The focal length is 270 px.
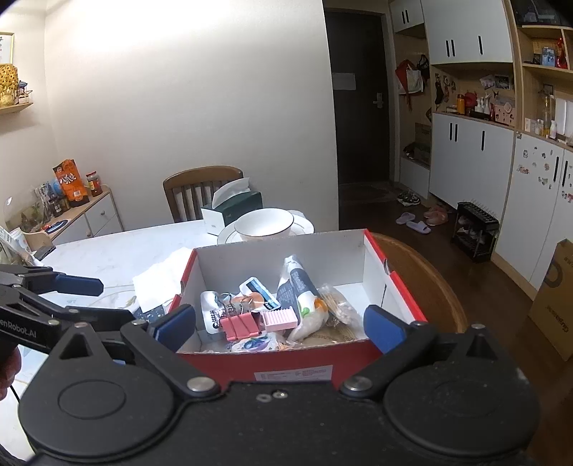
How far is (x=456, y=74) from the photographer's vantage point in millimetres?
1701

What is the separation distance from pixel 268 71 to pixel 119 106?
0.813 metres

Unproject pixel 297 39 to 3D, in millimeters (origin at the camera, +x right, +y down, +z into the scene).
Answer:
(81, -1020, 1037)

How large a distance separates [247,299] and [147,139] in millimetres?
1230

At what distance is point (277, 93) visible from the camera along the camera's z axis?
117.6cm

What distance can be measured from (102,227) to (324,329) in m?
1.341

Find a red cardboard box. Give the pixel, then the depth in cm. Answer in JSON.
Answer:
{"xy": [394, 283], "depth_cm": 30.2}

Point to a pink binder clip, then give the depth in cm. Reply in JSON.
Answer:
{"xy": [238, 326], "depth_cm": 33.9}

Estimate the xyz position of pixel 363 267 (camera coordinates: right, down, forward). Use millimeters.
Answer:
(141, 38, 445)

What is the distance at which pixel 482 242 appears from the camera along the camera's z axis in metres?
1.593

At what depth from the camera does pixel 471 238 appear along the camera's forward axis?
1.722 metres

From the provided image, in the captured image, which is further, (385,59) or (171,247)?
(385,59)

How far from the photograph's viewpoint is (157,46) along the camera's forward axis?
0.964 meters

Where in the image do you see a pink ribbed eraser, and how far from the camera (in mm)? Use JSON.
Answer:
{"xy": [281, 319], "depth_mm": 335}

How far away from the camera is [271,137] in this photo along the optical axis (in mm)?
1292

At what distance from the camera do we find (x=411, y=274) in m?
0.460

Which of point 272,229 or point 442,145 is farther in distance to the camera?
point 442,145

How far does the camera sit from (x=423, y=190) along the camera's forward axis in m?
2.460

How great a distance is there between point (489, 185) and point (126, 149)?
237.4 cm

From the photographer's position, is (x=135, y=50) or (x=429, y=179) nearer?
(x=135, y=50)
